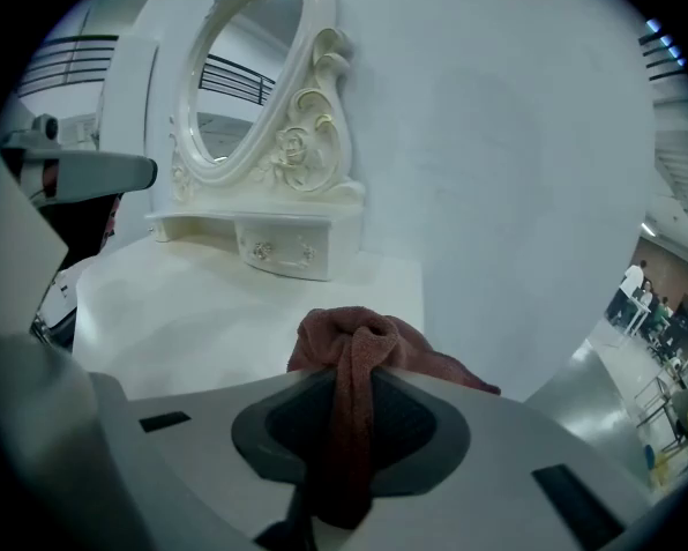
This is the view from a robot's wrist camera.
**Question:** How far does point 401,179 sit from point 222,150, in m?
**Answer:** 0.436

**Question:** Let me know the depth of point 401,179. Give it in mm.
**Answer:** 255

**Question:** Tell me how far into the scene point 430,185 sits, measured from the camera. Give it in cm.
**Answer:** 24.3

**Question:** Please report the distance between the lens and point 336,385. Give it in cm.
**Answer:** 9.4

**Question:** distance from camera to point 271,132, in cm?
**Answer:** 25.8

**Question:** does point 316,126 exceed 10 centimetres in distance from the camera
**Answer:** Yes.

